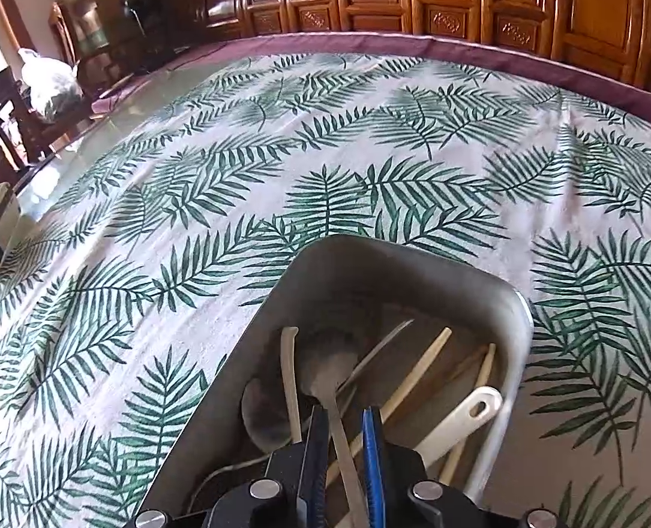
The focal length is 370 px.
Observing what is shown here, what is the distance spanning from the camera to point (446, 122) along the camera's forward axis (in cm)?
37.2

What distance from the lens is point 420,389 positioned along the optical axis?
7.36 inches

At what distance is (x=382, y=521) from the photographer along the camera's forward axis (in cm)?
6.4

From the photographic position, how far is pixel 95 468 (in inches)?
7.31

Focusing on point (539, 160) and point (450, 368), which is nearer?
point (450, 368)

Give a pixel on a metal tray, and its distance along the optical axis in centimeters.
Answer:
[395, 265], 19.5 centimeters

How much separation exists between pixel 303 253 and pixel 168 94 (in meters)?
0.629

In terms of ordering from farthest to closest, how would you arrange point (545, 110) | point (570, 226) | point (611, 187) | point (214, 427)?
point (545, 110)
point (611, 187)
point (570, 226)
point (214, 427)

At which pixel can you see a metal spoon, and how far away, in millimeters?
[345, 459], 153 millimeters

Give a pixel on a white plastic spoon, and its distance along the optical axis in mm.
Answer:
(458, 418), 155 mm

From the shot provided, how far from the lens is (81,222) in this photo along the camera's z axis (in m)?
0.383

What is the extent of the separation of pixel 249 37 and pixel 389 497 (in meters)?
1.681

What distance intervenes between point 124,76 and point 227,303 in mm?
1635

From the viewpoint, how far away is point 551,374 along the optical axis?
17.9 centimetres

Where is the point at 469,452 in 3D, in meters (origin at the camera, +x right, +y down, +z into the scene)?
(0.073, 0.094, 0.159)

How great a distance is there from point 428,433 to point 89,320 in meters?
0.283

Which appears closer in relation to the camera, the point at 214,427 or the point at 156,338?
the point at 214,427

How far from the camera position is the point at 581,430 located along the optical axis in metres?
0.154

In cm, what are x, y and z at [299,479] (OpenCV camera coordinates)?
(-0.7, 5.2, 7.9)

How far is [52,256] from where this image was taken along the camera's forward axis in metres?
0.356
